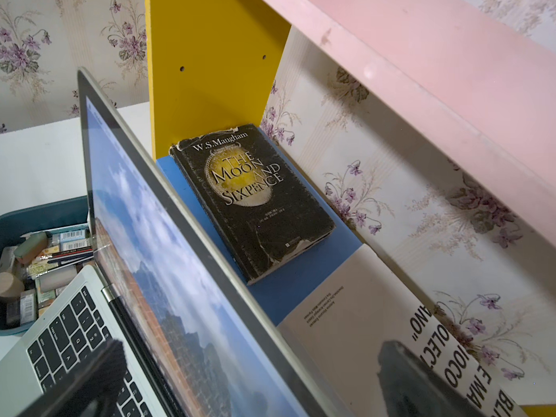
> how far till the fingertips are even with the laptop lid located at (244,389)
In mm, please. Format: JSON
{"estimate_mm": 19}
